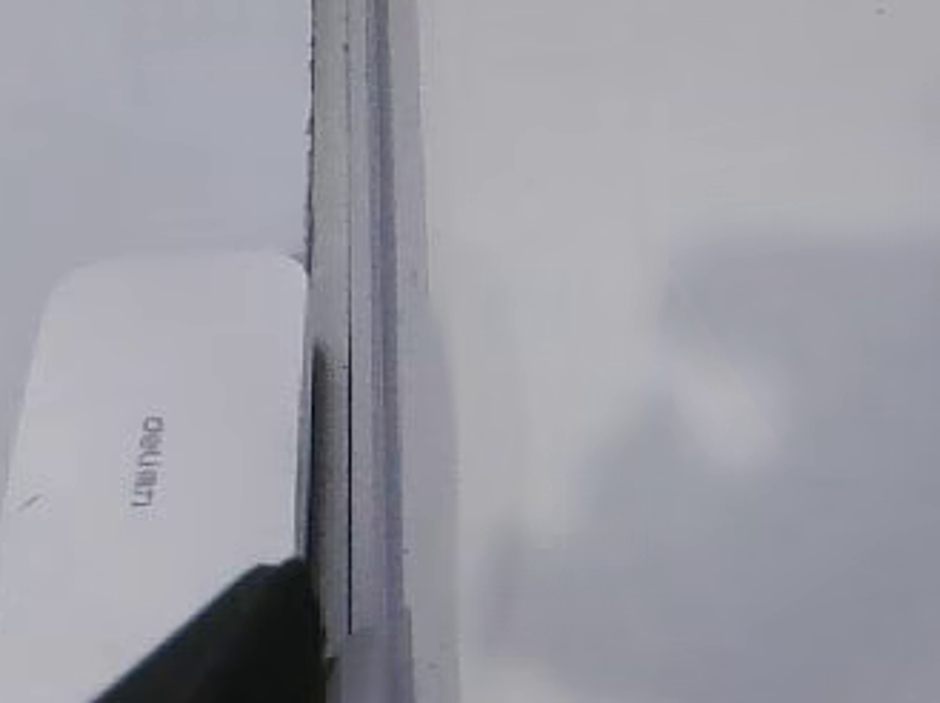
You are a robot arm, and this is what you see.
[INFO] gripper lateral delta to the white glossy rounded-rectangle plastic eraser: 10.6 cm left
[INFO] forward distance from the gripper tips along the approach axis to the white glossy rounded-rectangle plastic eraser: 18.0 cm
